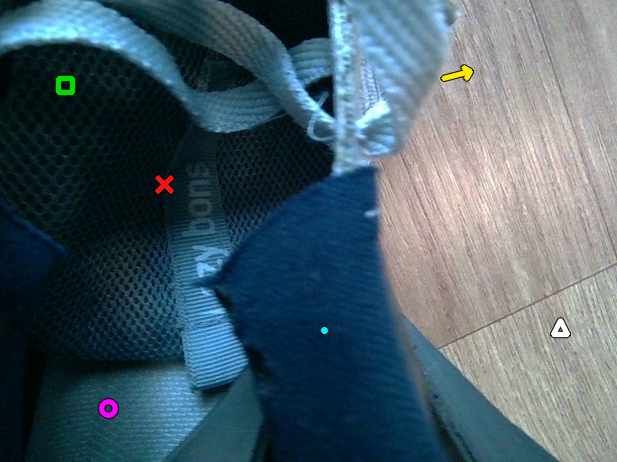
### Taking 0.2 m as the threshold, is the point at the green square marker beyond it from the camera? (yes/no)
No

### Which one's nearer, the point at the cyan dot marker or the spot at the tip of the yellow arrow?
The point at the cyan dot marker

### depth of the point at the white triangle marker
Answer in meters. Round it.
~0.15 m

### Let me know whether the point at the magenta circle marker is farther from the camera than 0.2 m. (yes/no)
No

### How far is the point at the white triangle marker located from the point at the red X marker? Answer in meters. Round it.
~0.16 m

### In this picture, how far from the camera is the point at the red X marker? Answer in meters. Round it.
~0.12 m

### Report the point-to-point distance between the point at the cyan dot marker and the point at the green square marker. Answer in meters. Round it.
~0.09 m

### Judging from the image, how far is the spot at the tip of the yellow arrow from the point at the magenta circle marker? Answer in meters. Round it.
~0.16 m

